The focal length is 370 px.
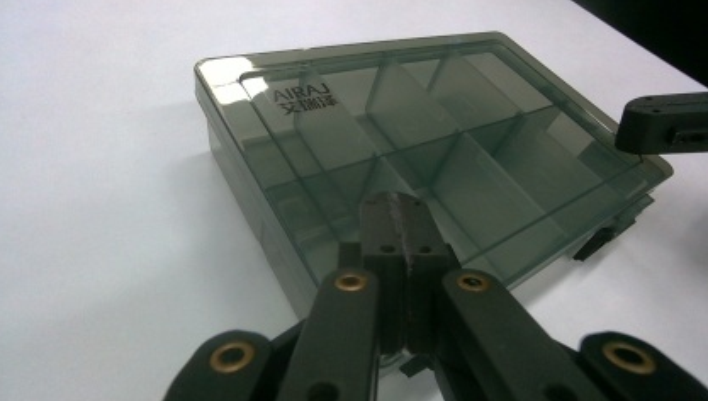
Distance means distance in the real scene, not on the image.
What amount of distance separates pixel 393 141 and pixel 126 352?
0.155 m

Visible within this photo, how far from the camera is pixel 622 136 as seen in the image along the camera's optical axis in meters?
0.188

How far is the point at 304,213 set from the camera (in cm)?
12.3

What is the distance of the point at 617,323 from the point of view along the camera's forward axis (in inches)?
6.83

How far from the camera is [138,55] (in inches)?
8.24

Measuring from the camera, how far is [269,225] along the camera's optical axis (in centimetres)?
12.0

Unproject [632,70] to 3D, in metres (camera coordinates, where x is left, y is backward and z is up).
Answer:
(-0.288, -0.379, 0.135)

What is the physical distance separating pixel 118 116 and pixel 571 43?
42.2cm

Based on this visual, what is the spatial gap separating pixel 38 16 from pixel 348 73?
181 mm

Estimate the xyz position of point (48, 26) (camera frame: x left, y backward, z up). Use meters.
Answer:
(0.172, -0.206, 0.098)

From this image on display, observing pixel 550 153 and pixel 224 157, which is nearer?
pixel 224 157

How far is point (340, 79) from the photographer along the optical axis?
194 mm

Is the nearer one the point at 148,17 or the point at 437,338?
the point at 437,338

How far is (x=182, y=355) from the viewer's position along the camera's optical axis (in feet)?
0.398

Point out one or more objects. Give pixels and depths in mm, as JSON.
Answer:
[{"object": "lid", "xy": [435, 141], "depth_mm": 161}]

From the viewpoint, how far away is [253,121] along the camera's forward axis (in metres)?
0.139

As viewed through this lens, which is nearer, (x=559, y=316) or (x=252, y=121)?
(x=252, y=121)
